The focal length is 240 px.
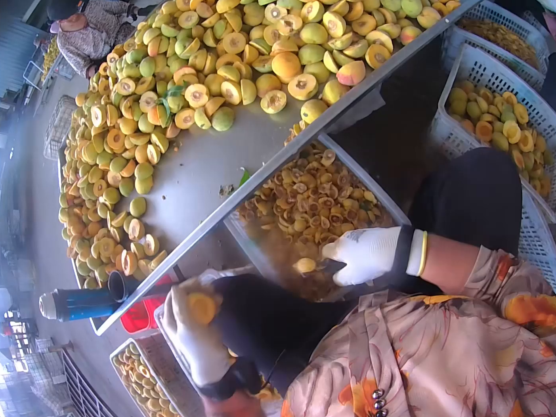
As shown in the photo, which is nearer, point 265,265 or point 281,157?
point 281,157

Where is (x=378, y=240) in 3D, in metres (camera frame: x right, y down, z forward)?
(0.139, 0.043, 0.316)

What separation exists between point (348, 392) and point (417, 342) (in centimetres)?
8.9

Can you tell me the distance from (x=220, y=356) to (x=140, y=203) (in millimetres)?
494

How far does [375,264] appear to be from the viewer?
1.016 feet

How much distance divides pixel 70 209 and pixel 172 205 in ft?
1.770

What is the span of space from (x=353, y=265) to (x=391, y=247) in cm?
6.4

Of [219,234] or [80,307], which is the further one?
[219,234]

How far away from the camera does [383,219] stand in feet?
1.895

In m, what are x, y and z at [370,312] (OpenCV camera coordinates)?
(0.130, 0.143, 0.300)

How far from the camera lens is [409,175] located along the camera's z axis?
70.1 centimetres

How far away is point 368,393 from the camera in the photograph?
0.588ft

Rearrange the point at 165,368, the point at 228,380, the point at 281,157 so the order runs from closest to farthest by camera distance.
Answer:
the point at 228,380 → the point at 281,157 → the point at 165,368

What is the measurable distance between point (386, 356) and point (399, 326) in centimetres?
4.8

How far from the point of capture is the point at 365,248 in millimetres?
321

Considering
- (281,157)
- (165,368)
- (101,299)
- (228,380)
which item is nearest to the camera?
(228,380)

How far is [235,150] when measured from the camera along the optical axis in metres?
0.530

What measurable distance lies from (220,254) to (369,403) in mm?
879

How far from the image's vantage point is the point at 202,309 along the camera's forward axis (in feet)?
1.112

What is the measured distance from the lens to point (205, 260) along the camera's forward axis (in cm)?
100.9

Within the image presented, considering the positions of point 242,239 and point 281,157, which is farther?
point 242,239

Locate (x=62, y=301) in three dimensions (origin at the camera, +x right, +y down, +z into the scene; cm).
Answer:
(-58.7, 25.7, 43.5)

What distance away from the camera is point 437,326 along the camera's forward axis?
0.638ft
